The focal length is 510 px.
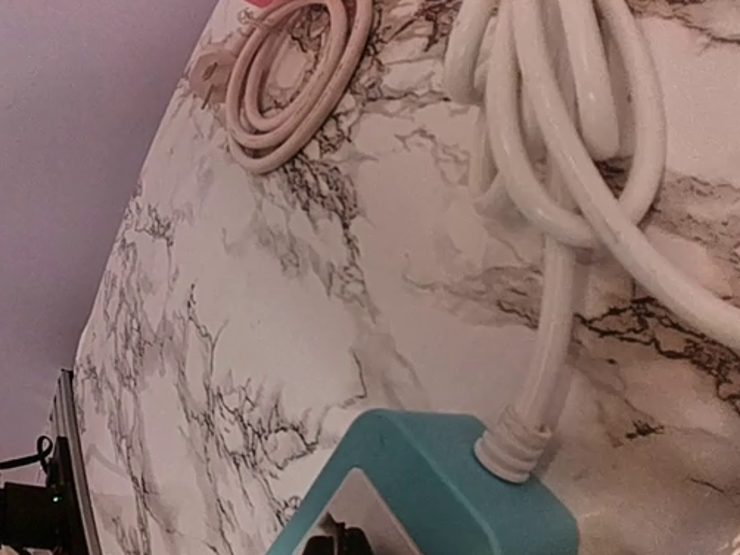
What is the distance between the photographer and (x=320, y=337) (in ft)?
0.568

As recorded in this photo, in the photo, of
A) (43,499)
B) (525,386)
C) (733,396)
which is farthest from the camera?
(43,499)

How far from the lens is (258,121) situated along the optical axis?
9.69 inches

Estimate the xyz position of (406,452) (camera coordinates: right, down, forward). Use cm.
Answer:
(0.7, 3.3, 9.3)

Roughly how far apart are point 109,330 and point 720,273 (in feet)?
1.407

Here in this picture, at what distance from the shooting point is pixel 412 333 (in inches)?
5.64

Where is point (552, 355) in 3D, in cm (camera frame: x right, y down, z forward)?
(3.9, 1.6, 10.4)

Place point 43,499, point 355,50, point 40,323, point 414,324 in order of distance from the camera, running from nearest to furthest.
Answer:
point 414,324
point 355,50
point 43,499
point 40,323

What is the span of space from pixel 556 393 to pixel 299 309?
0.350ft

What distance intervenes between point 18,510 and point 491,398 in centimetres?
43.8

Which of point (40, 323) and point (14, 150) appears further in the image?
point (40, 323)

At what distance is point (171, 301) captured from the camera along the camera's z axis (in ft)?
0.958

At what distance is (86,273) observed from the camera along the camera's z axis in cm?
52.8

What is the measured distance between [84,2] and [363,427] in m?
0.544

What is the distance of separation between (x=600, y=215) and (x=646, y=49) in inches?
2.07

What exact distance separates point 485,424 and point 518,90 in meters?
0.077

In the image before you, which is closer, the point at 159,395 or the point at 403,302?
the point at 403,302

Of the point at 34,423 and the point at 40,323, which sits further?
the point at 34,423

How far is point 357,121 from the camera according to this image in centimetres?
19.2

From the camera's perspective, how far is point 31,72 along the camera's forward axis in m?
0.420

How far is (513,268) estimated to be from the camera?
0.123 metres

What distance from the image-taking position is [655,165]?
0.097 metres

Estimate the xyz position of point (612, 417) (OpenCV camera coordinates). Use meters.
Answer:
(0.051, 0.028, 0.095)
